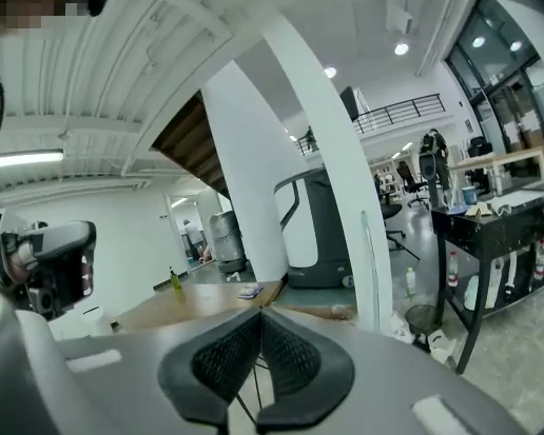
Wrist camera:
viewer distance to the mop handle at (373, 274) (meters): 0.68
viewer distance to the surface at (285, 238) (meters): 1.52
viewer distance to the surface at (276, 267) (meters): 1.60
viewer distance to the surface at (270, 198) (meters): 1.86
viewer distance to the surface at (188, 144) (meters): 2.26
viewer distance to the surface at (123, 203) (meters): 2.48
